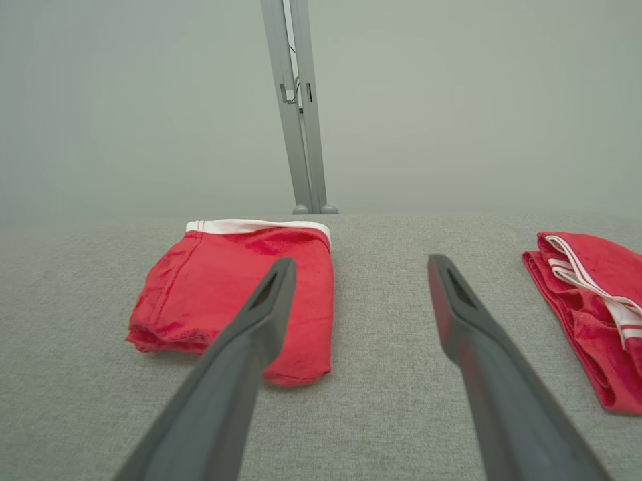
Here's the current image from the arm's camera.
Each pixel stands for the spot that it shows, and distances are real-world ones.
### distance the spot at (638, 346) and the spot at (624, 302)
About 0.039 m, straight-line.

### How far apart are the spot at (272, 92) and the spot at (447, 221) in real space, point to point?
About 0.448 m apart.

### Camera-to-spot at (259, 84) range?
The depth is 0.658 m.

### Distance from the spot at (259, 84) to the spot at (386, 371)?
It's about 0.607 m.

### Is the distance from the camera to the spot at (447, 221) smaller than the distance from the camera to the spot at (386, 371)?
nope

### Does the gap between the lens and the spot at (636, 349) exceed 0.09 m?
yep

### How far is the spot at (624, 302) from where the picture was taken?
Estimated at 0.227 m.

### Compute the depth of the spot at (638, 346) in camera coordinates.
Maybe 0.201 m.

